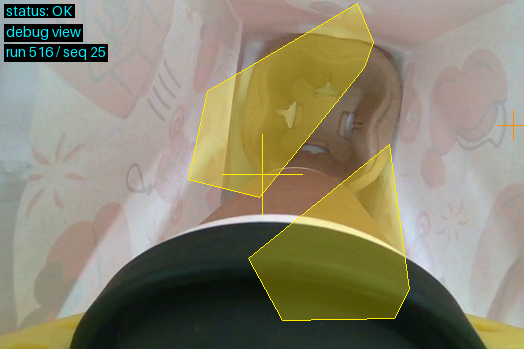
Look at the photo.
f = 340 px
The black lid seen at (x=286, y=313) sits 4 cm from the gripper's fingertips.
